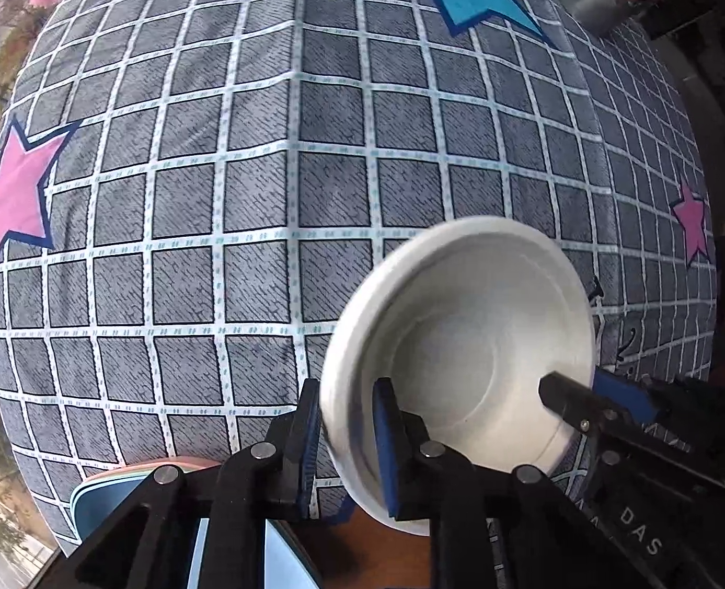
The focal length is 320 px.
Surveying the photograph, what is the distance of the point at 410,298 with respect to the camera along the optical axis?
129 mm

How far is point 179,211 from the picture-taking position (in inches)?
5.24

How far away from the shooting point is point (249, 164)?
0.138m

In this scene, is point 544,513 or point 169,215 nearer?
point 544,513

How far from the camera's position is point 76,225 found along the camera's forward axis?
120 mm

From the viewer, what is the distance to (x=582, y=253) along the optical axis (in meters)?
0.173

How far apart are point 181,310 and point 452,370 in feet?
0.436

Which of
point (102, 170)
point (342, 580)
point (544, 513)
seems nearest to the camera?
point (544, 513)

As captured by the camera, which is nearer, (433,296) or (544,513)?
(544,513)

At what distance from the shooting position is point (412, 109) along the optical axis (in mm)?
151

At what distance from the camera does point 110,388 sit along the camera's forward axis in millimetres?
128

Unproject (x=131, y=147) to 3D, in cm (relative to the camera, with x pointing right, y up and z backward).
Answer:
(-12.2, 8.2, -12.7)

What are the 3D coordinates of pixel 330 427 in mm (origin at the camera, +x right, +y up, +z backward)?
(-10, -41, -92)

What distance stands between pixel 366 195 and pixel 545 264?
8.6cm

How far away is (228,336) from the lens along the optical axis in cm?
13.8

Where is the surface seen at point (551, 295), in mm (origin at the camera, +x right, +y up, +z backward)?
(84, 0, -124)

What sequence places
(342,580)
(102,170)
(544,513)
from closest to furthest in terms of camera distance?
(544,513), (102,170), (342,580)

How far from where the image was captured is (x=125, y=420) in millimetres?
130

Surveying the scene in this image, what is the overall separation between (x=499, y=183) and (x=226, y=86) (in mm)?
158

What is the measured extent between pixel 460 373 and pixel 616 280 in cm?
14.6

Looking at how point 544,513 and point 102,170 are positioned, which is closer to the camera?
point 544,513

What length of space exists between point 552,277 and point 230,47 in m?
0.205

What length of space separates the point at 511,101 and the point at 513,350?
154 millimetres
